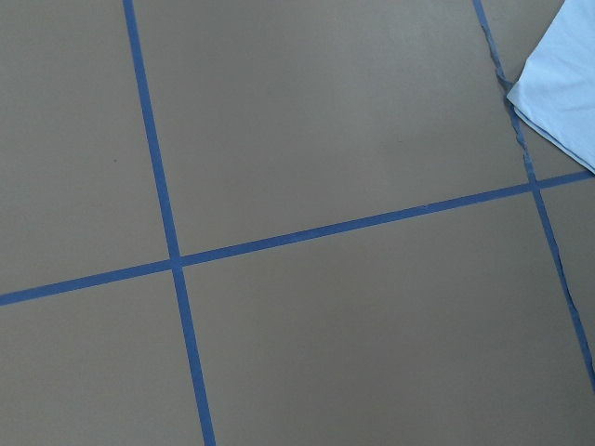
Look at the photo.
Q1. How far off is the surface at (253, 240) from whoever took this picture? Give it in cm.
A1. 43.9 centimeters

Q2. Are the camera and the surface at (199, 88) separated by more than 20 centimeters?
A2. yes

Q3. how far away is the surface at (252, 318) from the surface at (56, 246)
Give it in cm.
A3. 20.0 centimeters

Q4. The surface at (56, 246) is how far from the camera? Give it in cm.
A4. 41.4 centimeters

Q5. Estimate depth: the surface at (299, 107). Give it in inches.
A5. 18.5 inches

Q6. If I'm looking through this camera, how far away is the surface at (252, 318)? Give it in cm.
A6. 42.6 centimeters

